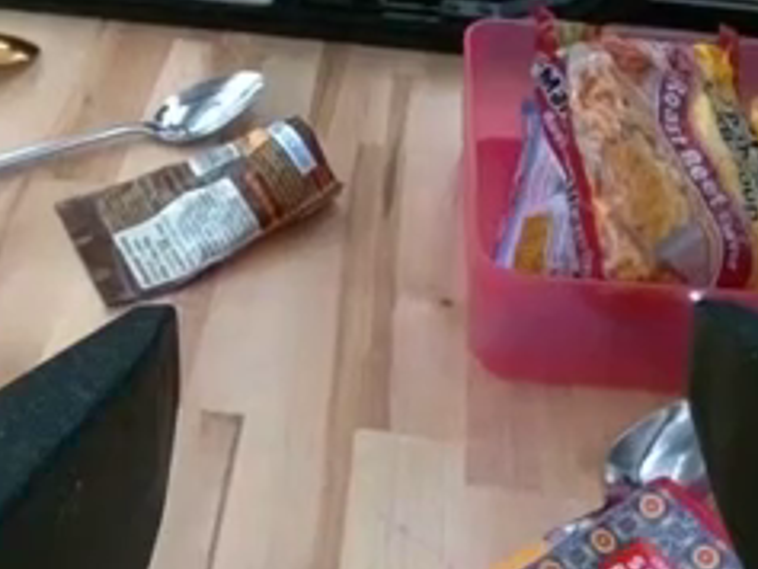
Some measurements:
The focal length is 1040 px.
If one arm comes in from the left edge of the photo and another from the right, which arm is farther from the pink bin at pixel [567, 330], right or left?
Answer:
left
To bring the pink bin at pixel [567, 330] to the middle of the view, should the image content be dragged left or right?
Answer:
left
